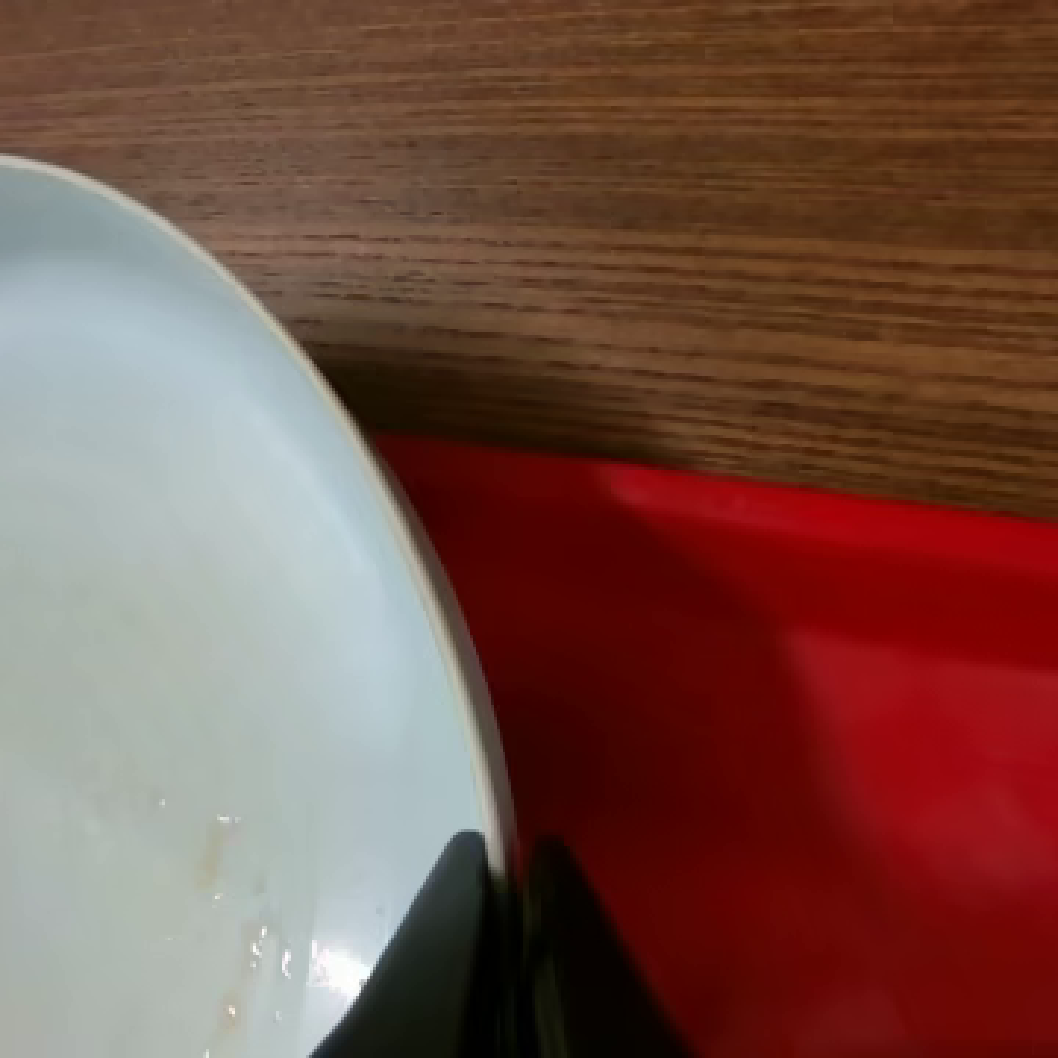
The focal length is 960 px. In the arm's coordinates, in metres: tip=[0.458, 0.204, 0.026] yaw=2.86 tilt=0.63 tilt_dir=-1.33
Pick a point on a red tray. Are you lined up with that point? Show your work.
Red tray: at (991, 780)
Spot straight below the gripper: (590, 819)
Offset right in the image: about 0.048 m
Offset up in the image: about 0.008 m
Image right, in the arm's axes = (cos(yaw), sin(yaw)) = (cos(2.86), sin(2.86)) = (-0.961, 0.278)
Image up, in the arm's axes = (-sin(yaw), cos(yaw)) = (-0.278, -0.961)
Move = offset right * image right + offset up * image up = 0.048 * (-0.961, 0.278) + 0.008 * (-0.278, -0.961) = (-0.048, 0.006) m
New position = tip + move = (0.458, 0.204) + (-0.048, 0.006) = (0.410, 0.210) m
Distance to move = sqrt((-0.048)^2 + 0.006^2) = 0.048 m
Lined up (within 0.02 m)? 0.048 >= 0.02, so no
